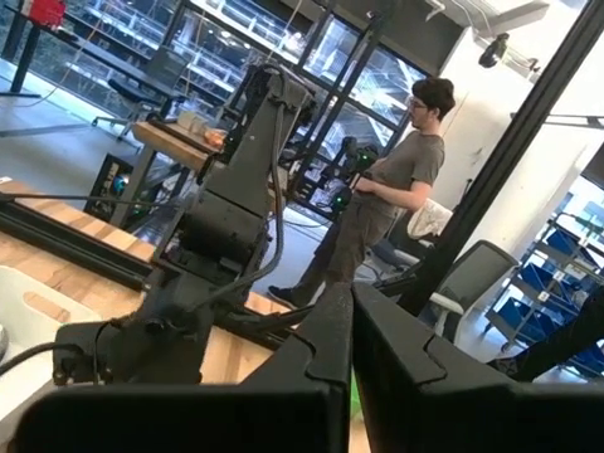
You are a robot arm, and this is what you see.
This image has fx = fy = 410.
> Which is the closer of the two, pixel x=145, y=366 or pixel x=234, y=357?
Of pixel x=145, y=366 and pixel x=234, y=357, the one in front from the camera's view is pixel x=145, y=366.
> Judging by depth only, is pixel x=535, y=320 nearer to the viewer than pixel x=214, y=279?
No.
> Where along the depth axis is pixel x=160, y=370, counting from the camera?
The z-distance from the camera to pixel x=160, y=370 is 28.9 centimetres.
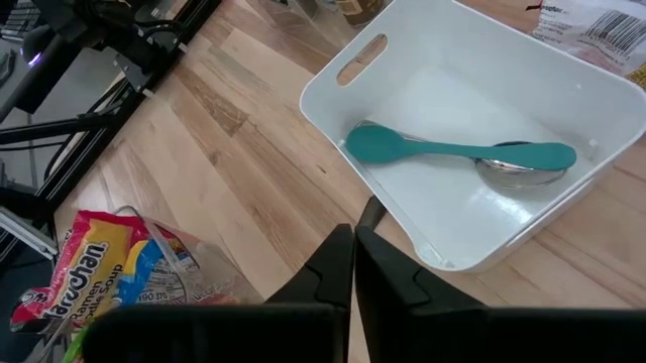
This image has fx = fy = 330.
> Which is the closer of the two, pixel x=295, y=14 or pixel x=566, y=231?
Of pixel x=295, y=14 and pixel x=566, y=231, the one in front from the camera's view is pixel x=566, y=231.
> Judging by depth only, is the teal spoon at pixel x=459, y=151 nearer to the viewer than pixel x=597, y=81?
No.
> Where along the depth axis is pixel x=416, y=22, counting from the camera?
The z-distance from the camera to pixel x=416, y=22 is 27.7 centimetres.
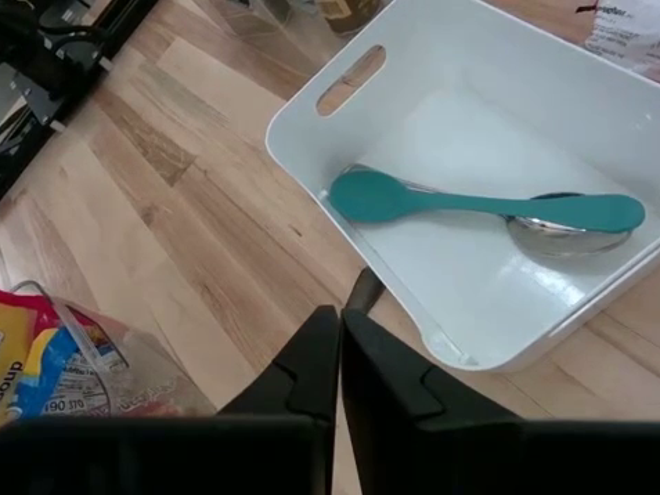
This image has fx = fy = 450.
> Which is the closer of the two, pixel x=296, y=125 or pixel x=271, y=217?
Of pixel x=296, y=125 and pixel x=271, y=217, the one in front from the camera's view is pixel x=296, y=125.
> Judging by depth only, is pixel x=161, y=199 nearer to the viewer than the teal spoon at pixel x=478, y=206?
No.
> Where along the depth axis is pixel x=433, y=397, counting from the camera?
The z-distance from the camera to pixel x=433, y=397 is 6.4 centimetres.
